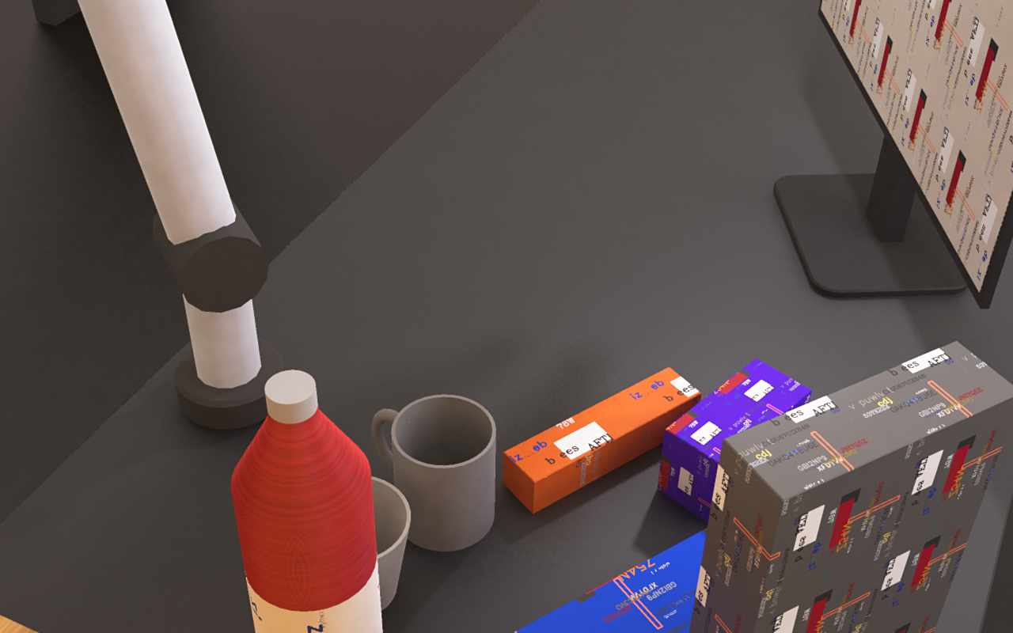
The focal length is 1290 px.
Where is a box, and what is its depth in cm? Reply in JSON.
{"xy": [596, 440], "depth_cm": 111.6}
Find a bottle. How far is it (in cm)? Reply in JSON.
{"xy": [306, 519], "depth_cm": 78.0}
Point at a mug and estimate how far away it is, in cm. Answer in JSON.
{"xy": [442, 490], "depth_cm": 102.3}
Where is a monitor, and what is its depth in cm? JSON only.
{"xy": [930, 141], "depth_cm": 122.8}
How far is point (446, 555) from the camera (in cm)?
106.6
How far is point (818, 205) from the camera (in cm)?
145.4
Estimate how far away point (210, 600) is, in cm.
102.6
